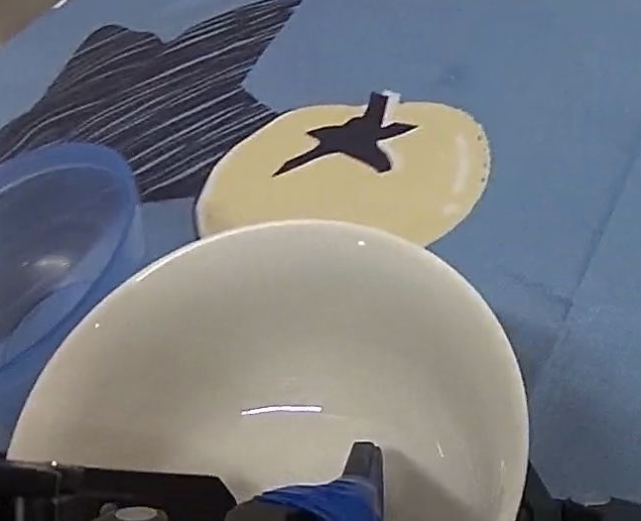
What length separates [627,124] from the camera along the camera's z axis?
24.5cm

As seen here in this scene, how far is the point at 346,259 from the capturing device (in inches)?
5.64

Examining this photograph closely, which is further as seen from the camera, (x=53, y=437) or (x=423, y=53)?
(x=423, y=53)

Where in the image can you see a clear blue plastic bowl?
(3, 284)

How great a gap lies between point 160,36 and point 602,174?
257 millimetres

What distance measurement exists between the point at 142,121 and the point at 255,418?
0.20 metres

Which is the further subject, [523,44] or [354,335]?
[523,44]

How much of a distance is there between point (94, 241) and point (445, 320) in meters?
0.17

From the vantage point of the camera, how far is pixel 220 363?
159 mm

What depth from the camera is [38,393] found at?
0.14 m

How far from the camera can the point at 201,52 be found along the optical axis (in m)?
0.36

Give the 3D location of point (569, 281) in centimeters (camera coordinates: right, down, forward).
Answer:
(7.1, 0.6, 20.6)

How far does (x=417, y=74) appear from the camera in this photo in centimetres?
29.7

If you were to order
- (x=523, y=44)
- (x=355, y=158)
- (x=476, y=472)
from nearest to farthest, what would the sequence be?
(x=476, y=472) < (x=355, y=158) < (x=523, y=44)

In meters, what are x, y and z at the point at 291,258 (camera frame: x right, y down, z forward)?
(-0.006, 0.000, 0.148)

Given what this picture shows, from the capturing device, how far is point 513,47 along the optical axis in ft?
0.97

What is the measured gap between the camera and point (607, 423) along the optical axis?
0.17m

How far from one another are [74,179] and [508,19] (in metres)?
0.20
